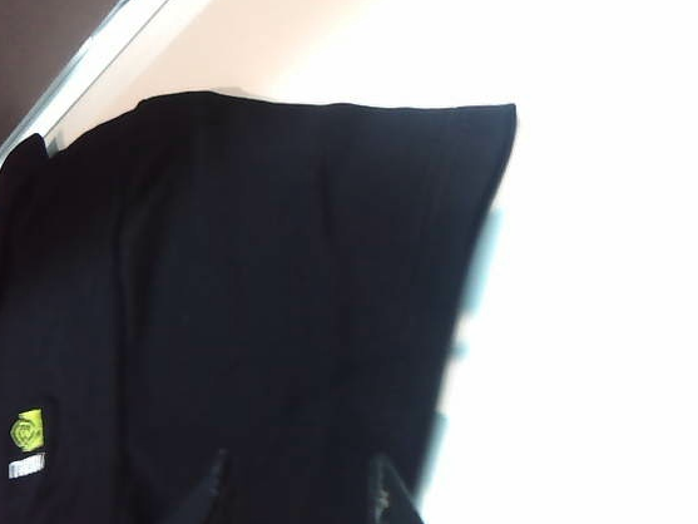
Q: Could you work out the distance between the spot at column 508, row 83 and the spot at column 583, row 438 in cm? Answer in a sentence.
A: A straight line from the spot at column 508, row 83 to the spot at column 583, row 438 would be 8.7 cm long.
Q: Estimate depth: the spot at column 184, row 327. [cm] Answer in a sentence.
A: Seen from the camera, the spot at column 184, row 327 lies at a depth of 21.8 cm.
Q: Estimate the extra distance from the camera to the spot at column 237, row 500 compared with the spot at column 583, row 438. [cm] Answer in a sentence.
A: Along the optical axis, the spot at column 237, row 500 is offset behind the spot at column 583, row 438 by 6.1 cm.
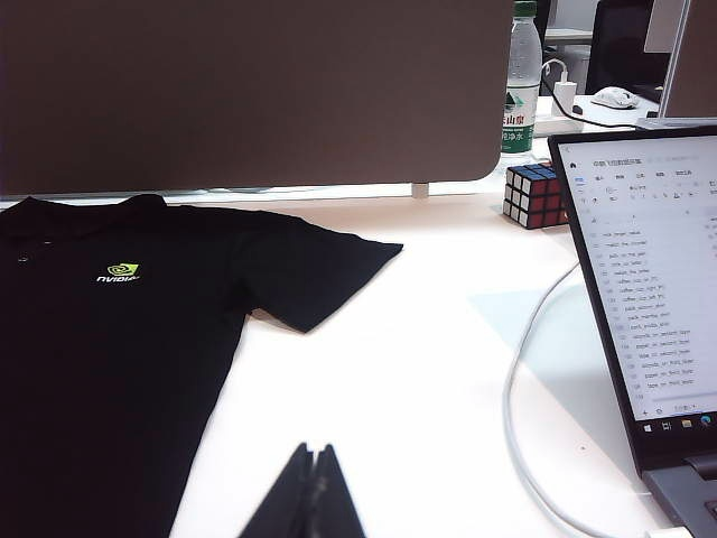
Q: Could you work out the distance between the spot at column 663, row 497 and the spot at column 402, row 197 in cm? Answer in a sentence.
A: A straight line from the spot at column 663, row 497 to the spot at column 402, row 197 would be 49.3 cm long.
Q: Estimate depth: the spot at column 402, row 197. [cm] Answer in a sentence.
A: Seen from the camera, the spot at column 402, row 197 lies at a depth of 69.4 cm.
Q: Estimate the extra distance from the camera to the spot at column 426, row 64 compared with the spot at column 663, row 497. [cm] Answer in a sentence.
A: Along the optical axis, the spot at column 426, row 64 is offset behind the spot at column 663, row 497 by 33.4 cm.
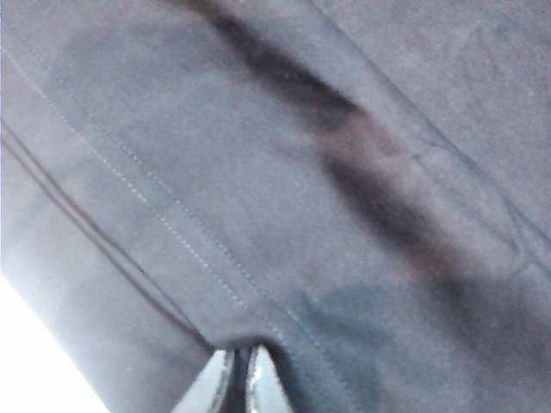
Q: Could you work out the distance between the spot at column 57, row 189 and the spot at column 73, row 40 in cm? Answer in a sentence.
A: A straight line from the spot at column 57, row 189 to the spot at column 73, row 40 would be 4.7 cm long.
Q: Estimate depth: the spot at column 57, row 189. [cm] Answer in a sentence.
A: Seen from the camera, the spot at column 57, row 189 lies at a depth of 11.0 cm.
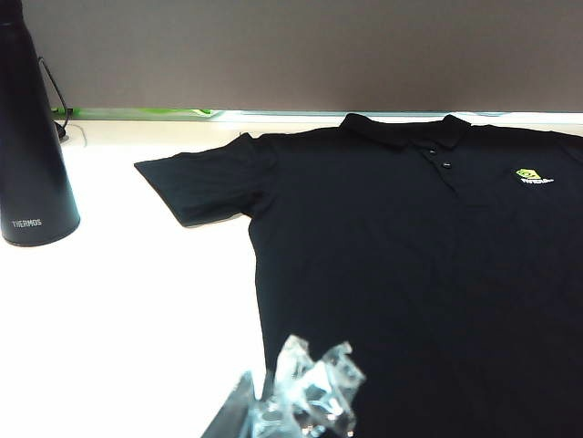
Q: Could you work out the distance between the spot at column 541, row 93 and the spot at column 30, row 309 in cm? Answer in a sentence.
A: A straight line from the spot at column 541, row 93 to the spot at column 30, row 309 would be 75.4 cm long.
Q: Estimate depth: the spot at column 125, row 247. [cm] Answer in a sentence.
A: Seen from the camera, the spot at column 125, row 247 lies at a depth of 36.9 cm.
